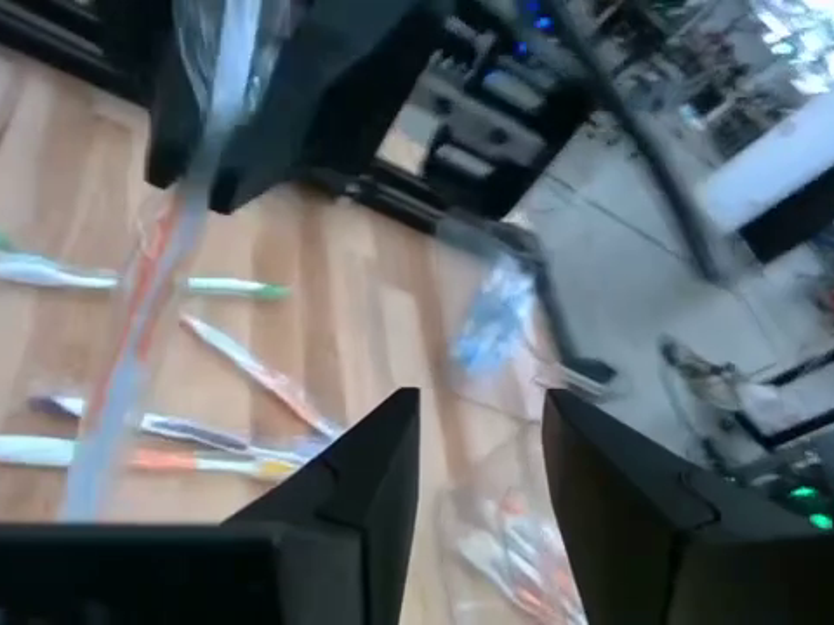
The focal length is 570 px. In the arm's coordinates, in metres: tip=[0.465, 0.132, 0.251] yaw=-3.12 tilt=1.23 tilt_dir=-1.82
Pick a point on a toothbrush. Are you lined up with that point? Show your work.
Toothbrush: pixel (33, 269)
Where the gripper would land, going straight down: below the image
Error right in the image: about -0.119 m
Error up in the image: about 0.190 m
Image right, in the arm's axes = (cos(yaw), sin(yaw)) = (cos(-3.12), sin(-3.12)) = (-1.000, -0.022)
Image up, in the arm's axes = (-sin(yaw), cos(yaw)) = (0.022, -1.000)
Move = error right * image right + error up * image up = -0.119 * (-1.000, -0.022) + 0.190 * (0.022, -1.000) = (0.123, -0.187) m
Target = tip + move = (0.465, 0.132) + (0.123, -0.187) = (0.588, -0.055) m
Distance to move = sqrt(0.123^2 + (-0.187)^2) = 0.224 m
Lined up (within 0.02 m)? 0.224 >= 0.02, so no
